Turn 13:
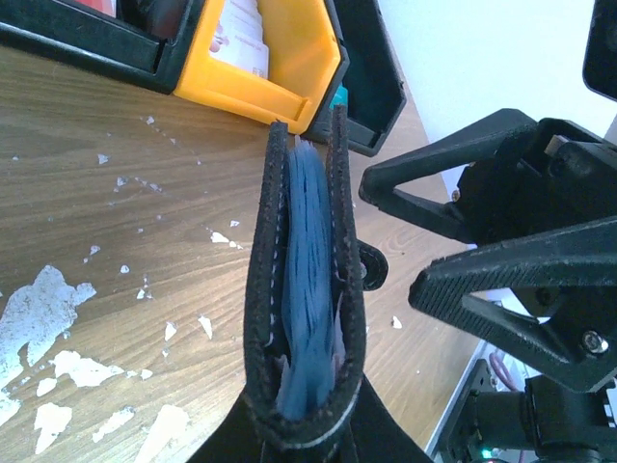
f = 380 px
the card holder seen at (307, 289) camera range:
2 inches
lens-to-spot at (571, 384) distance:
5 inches
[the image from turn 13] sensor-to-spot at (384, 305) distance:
15 inches
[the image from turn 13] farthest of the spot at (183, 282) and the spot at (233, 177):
the spot at (233, 177)
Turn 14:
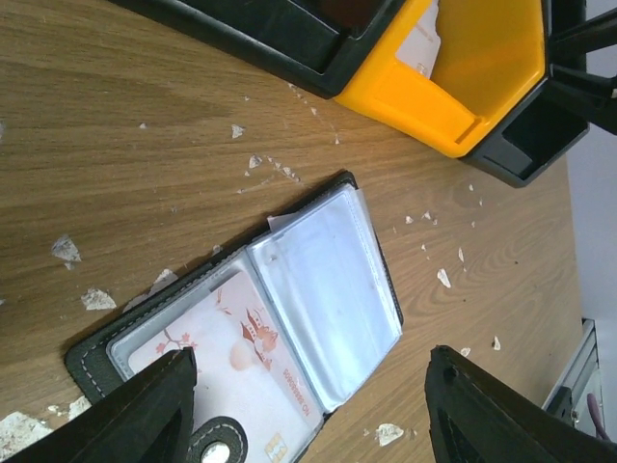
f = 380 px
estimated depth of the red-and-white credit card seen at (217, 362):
6 inches
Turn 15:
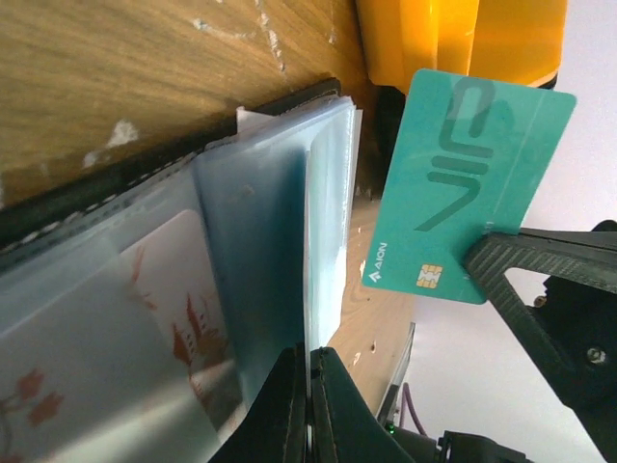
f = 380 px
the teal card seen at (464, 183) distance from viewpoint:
5 inches
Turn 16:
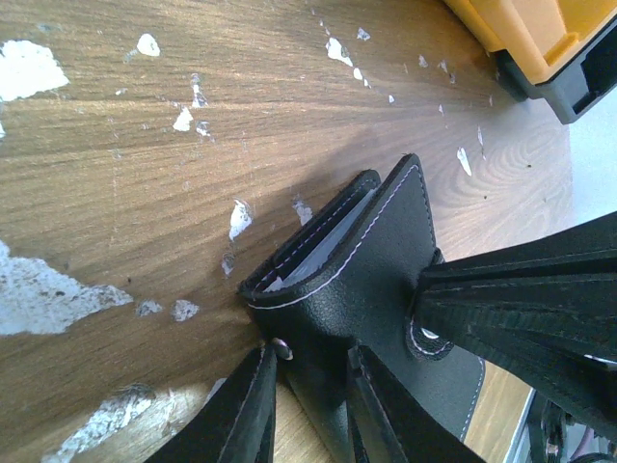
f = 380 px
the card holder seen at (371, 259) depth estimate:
4 inches
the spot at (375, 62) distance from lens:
6 inches
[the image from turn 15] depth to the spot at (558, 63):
6 inches
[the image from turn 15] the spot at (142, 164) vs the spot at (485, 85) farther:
the spot at (485, 85)
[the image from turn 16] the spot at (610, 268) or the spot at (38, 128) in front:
the spot at (38, 128)
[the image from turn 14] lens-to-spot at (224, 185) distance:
6 inches
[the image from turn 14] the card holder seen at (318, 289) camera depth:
7 inches
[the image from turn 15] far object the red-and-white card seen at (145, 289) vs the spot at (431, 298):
the spot at (431, 298)
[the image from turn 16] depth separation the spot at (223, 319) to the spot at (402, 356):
1 inch
